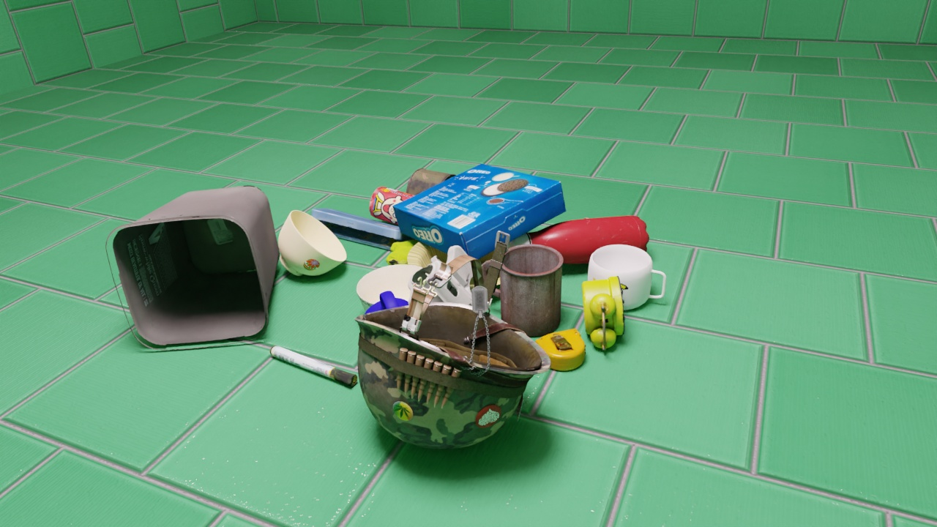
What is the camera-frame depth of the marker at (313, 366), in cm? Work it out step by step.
Opposite edges: (270, 348), (357, 382)
Real span across the line of sight ≈ 12.4 cm
Apparent span = √((357 − 270)² + (382 − 348)²) = 93 px
Focal length ≈ 670 px
Distance = focal length × real span / apparent span = 670 × 12.4 / 93 = 89.3 cm
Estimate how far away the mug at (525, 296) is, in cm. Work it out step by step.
Opposite edges: (530, 244), (530, 336)
Real span across the line of sight ≈ 13.3 cm
Apparent span = 336 − 244 = 92 px
Distance = focal length × real span / apparent span = 670 × 13.3 / 92 = 96.9 cm
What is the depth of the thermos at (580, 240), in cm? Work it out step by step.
Opposite edges: (528, 242), (645, 223)
Real span across the line of sight ≈ 19.3 cm
Apparent span = √((645 − 528)² + (242 − 223)²) = 119 px
Distance = focal length × real span / apparent span = 670 × 19.3 / 119 = 108.7 cm
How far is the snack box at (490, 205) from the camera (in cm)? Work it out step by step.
Opposite edges: (417, 240), (548, 178)
Real span across the line of sight ≈ 24.0 cm
Apparent span = √((548 − 417)² + (240 − 178)²) = 145 px
Distance = focal length × real span / apparent span = 670 × 24.0 / 145 = 110.9 cm
